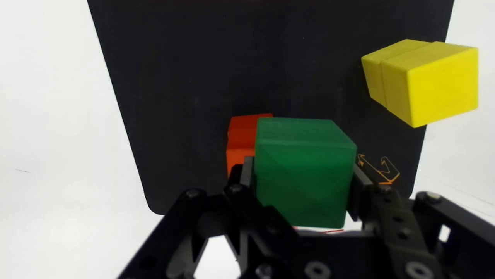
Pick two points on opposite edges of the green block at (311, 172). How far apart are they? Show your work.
Real size: about 5.1 cm
Edge pixels: (254, 170), (351, 174)
Size in the image = sqrt((351 - 254)^2 + (174 - 170)^2) = 97 px
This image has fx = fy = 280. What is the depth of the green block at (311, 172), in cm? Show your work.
Depth = focal length * real size / size in the image = 280 * 5.1 / 97 = 14.7 cm
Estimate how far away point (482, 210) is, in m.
0.40
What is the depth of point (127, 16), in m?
0.30
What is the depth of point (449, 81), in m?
0.21
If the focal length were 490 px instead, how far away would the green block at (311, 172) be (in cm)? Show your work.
Depth = focal length * real size / size in the image = 490 * 5.1 / 97 = 25.8 cm
